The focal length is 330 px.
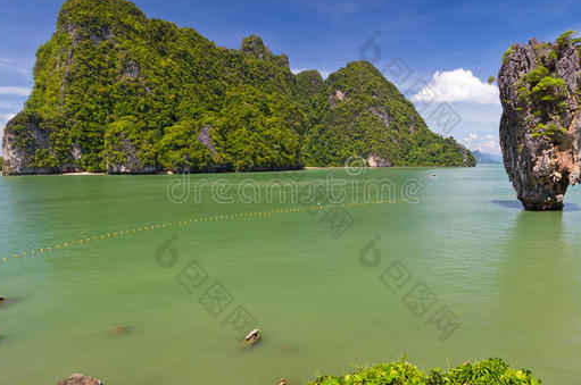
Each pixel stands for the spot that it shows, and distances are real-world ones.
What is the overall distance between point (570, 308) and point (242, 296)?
9421 mm

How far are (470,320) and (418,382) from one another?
5726 millimetres

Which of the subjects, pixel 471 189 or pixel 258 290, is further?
pixel 471 189

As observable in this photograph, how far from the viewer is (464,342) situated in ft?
25.0

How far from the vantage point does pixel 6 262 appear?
15.3 metres

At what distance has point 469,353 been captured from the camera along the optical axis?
23.4ft

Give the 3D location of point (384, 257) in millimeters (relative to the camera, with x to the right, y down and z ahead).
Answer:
(4289, 2938, 15119)

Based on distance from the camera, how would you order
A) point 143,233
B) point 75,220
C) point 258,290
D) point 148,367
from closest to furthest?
point 148,367 < point 258,290 < point 143,233 < point 75,220

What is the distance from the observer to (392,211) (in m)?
28.9

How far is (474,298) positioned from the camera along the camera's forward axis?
33.3 ft

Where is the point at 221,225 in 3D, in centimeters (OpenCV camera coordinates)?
(-478, 229, 2342)

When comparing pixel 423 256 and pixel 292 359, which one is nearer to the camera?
pixel 292 359

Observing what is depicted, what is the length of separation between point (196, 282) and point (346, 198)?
28.9 meters

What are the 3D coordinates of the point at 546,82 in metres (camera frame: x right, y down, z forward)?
(17.57, -7.55, 22.10)

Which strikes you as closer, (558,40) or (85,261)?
(85,261)

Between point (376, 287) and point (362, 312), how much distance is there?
2212 millimetres

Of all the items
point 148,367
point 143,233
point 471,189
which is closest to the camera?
point 148,367

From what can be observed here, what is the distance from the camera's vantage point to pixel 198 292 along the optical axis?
1121 cm

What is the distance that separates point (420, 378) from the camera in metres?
4.09

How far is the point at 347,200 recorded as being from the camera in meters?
37.0

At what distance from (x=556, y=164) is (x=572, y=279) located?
1571 centimetres

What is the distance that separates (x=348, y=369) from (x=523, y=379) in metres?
3.40

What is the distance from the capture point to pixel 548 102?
75.9ft
